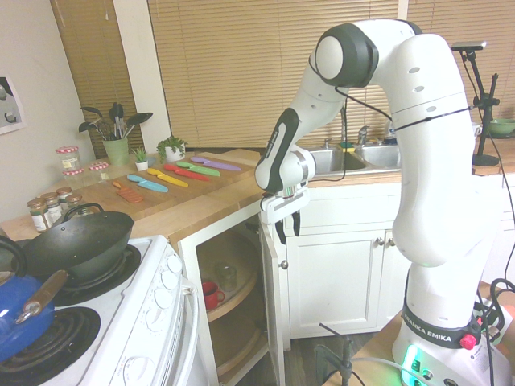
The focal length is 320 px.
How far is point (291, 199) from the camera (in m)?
1.04
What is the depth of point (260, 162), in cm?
86.6
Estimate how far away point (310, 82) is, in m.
0.69
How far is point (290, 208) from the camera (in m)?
1.04
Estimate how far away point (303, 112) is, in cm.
72.9
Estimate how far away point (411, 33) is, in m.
0.57
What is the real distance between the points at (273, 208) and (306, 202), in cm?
15.0
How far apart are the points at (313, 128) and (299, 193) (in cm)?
34.7
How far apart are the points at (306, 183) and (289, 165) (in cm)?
20.6
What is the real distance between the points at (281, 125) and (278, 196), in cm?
29.1
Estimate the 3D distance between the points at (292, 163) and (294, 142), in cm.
10.4
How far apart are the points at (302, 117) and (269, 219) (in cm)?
37.0
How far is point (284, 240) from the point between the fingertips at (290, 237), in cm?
3.9
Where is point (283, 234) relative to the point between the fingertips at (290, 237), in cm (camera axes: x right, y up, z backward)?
-2.5, 1.6, 4.0
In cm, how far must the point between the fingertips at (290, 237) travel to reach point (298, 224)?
5.4
